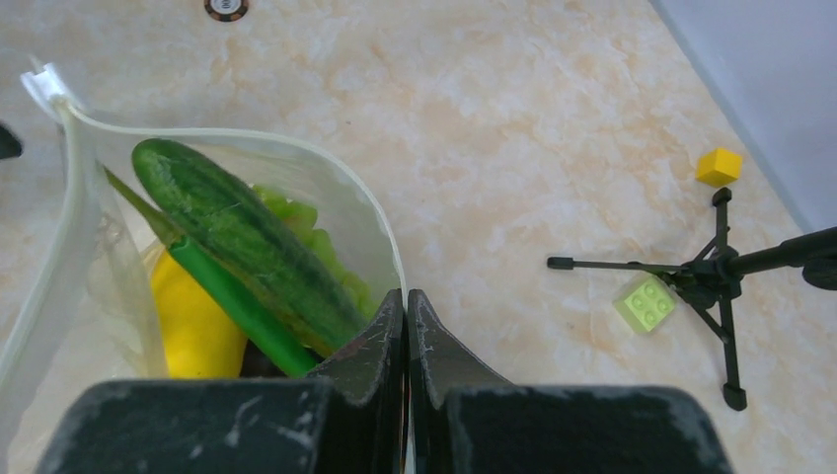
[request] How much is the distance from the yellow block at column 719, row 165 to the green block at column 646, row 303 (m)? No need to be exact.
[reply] approximately 0.16 metres
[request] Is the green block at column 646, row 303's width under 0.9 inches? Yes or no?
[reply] no
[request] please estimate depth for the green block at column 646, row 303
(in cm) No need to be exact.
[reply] approximately 36 centimetres
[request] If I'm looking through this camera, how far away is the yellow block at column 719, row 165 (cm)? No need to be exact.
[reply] approximately 40 centimetres
